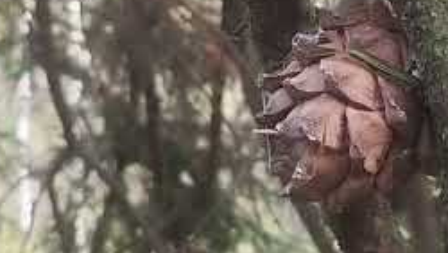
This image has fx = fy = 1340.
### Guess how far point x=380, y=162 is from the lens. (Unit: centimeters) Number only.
47.6

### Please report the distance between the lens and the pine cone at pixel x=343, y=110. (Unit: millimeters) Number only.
468

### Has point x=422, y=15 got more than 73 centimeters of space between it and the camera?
Nope.

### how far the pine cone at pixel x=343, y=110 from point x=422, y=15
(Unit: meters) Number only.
0.043

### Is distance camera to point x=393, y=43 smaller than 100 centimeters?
Yep.

